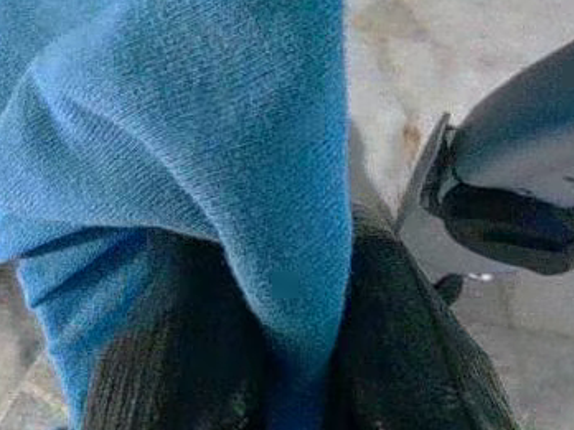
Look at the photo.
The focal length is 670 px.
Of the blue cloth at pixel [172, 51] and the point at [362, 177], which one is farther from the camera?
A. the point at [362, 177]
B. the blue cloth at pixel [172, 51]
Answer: A
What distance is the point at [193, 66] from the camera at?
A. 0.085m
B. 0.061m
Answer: B
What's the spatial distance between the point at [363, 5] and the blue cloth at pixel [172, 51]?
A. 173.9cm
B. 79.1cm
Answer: B
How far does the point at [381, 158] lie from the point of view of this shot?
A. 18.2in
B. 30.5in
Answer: B
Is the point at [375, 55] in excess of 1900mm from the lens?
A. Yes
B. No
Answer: B
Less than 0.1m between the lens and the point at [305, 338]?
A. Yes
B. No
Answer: A
